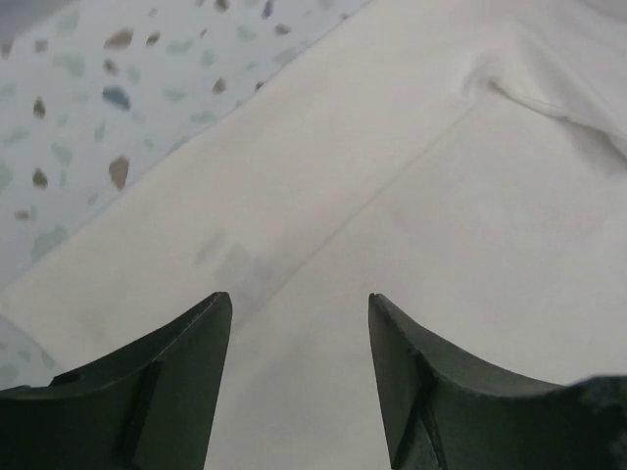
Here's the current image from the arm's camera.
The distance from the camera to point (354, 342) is 261 mm.
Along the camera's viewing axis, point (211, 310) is 120 mm out.
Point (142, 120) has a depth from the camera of 263 mm.
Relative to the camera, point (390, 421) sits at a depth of 109 mm.
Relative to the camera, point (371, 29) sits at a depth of 300 mm.
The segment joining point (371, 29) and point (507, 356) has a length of 270 mm.
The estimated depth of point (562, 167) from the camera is 307 mm.
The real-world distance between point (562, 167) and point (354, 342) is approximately 221 mm.
